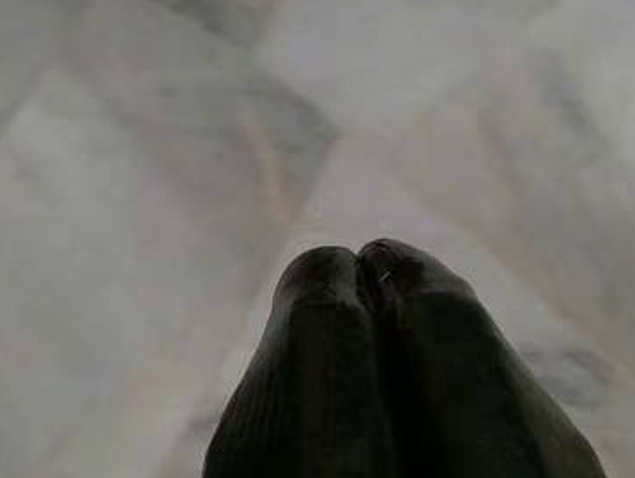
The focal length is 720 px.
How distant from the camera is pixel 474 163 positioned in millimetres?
760

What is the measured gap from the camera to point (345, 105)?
0.77 m

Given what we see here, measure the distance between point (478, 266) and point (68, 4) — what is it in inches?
21.66

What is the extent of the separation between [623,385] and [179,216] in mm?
473

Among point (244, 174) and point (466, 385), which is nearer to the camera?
point (466, 385)

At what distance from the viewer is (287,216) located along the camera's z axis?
0.75 meters

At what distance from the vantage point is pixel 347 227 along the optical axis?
74.7 cm

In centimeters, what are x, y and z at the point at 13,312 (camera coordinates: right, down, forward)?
(-32.1, 7.7, 73.4)

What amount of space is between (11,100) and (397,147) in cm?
44.0

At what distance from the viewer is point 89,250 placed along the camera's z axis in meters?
0.74

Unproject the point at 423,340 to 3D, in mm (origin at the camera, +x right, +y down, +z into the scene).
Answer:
(10, 10, 71)

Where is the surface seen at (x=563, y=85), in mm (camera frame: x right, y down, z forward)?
(256, -162, 777)

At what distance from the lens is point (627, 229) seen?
0.76m

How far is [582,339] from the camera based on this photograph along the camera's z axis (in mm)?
740

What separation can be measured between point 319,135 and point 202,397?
29.6 centimetres

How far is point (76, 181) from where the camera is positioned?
766 millimetres

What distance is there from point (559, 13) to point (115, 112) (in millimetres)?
497

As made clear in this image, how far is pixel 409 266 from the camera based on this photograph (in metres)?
0.08

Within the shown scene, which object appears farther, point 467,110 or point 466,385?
point 467,110

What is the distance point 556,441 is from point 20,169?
798 mm

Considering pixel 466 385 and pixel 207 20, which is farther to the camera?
pixel 207 20
